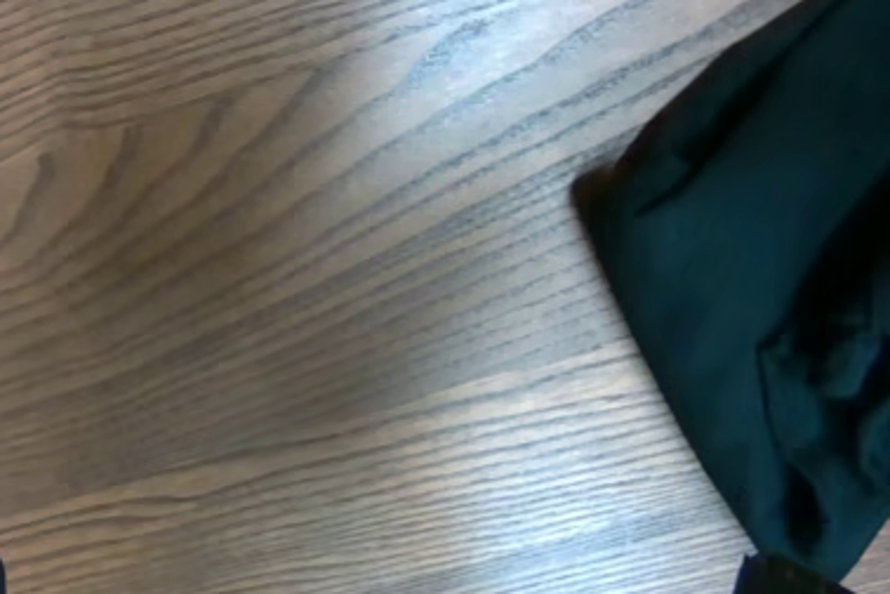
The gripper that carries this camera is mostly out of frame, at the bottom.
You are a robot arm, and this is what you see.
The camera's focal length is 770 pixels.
| the black fabric at pixel (853, 215) left or right of hand | right |
| remaining fingertip advance to the black fabric at pixel (853, 215) (meters) | 0.174 |
